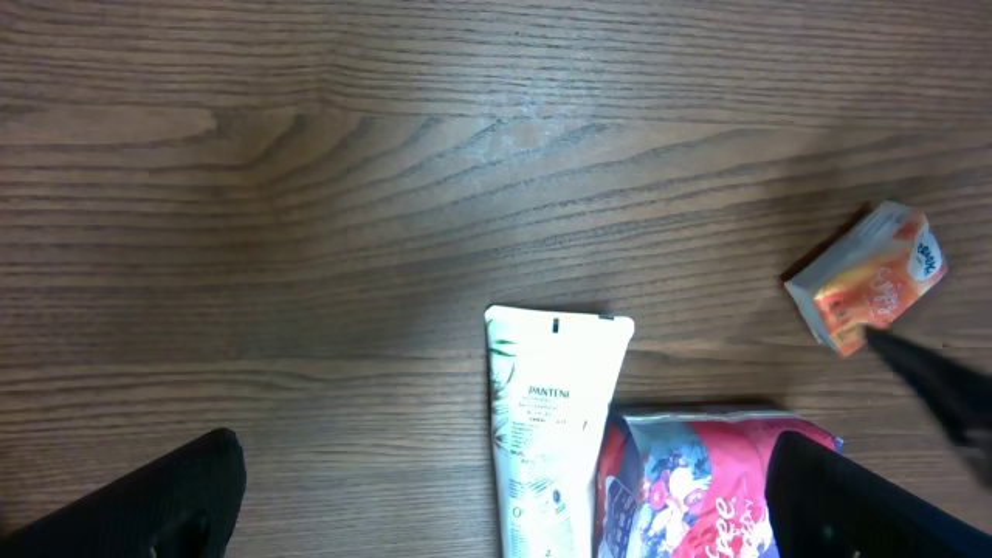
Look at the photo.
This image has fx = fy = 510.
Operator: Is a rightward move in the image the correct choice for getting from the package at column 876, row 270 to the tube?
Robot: No.
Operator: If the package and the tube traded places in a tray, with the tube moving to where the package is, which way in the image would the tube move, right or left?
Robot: Right.
